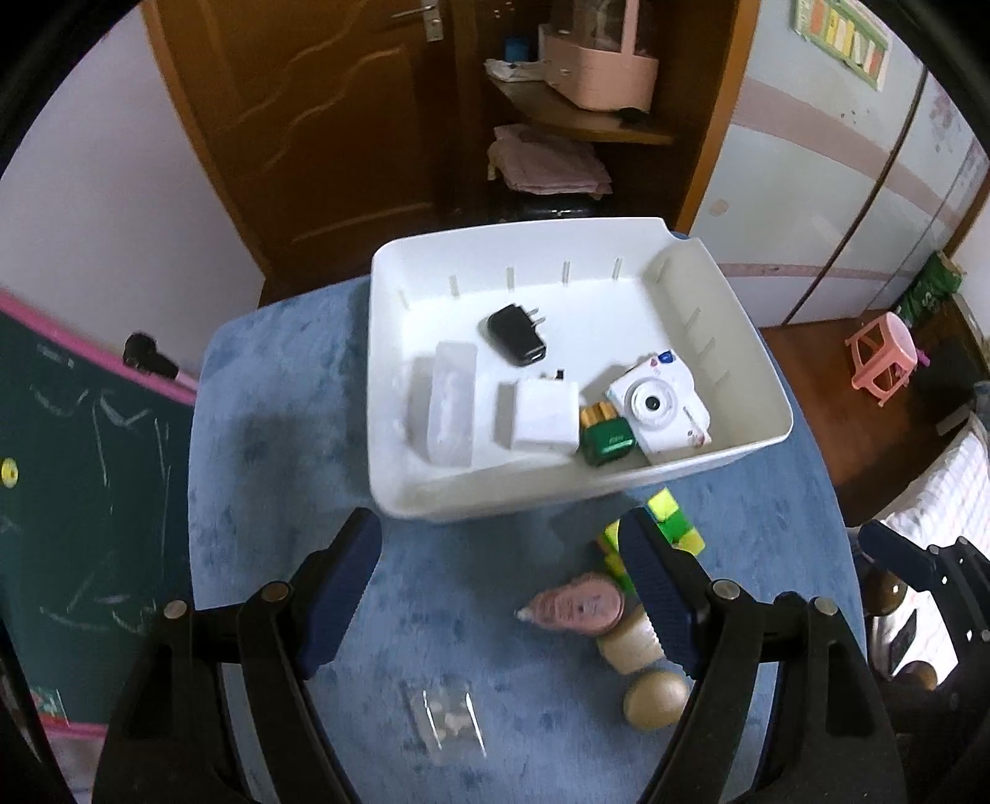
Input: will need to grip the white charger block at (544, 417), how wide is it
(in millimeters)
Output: Approx. 52 mm
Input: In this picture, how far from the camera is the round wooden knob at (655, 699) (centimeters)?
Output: Approx. 20.6 cm
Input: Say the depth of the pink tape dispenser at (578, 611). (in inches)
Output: Approx. 9.5 in
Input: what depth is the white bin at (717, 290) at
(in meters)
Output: Approx. 0.295 m
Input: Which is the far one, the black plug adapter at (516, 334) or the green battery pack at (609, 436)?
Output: The black plug adapter
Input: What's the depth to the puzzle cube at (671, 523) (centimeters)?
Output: Approx. 23.1 cm
